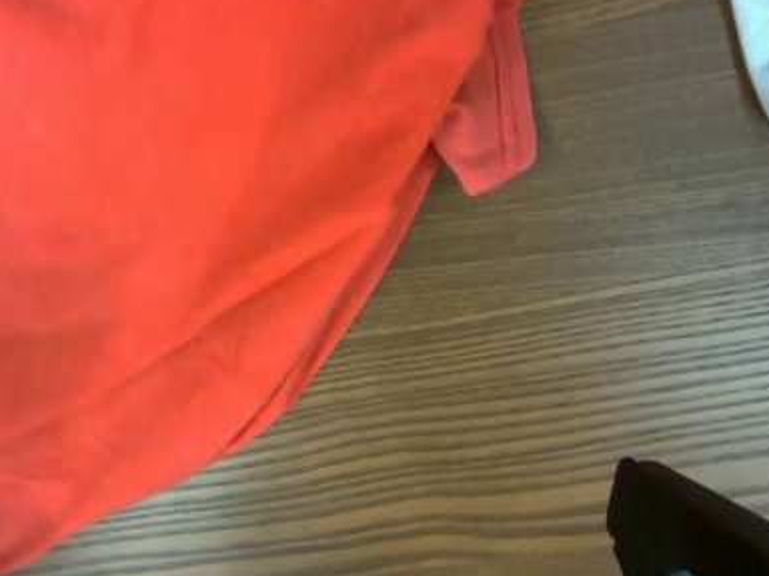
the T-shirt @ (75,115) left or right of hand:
Left
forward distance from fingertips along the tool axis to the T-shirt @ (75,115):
23.0 centimetres
